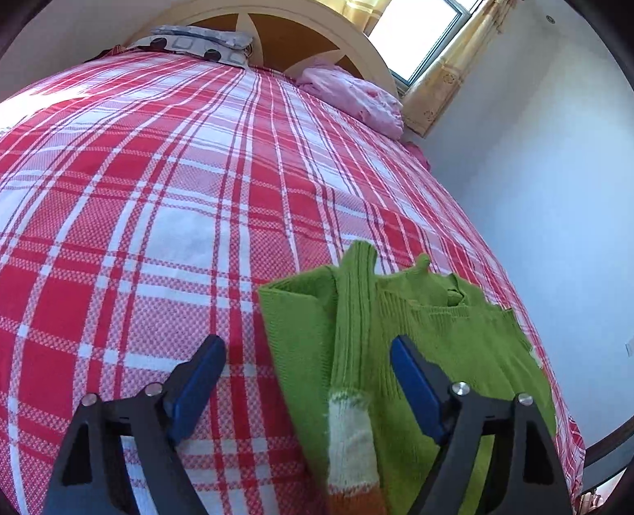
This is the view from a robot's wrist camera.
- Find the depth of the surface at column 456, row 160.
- 6 ft
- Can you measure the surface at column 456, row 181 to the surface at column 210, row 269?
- 7 ft
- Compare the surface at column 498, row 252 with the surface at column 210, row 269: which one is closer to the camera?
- the surface at column 210, row 269
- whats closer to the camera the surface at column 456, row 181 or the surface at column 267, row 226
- the surface at column 267, row 226
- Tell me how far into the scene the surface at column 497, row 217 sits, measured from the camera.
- 5 ft
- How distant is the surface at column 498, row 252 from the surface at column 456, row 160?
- 3 ft
